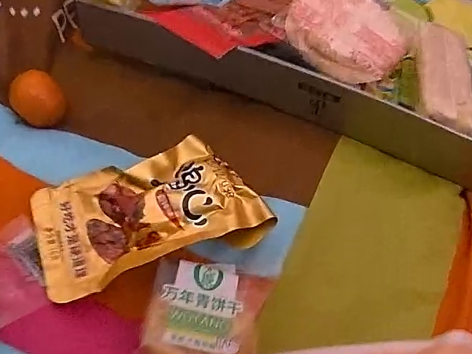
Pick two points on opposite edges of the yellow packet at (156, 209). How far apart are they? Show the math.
Actual span ≈ 9.9 cm
Edge pixels: (38, 246), (244, 183)
Apparent span = √((244 - 38)² + (246 - 183)²) = 215 px
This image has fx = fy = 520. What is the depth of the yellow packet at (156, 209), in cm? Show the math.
Distance = focal length · actual span / apparent span = 520 · 9.9 / 215 = 23.9 cm
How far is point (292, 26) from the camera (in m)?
0.28
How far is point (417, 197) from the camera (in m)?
0.25
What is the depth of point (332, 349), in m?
0.22
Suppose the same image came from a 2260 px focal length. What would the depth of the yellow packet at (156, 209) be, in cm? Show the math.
Distance = focal length · actual span / apparent span = 2260 · 9.9 / 215 = 104.1 cm
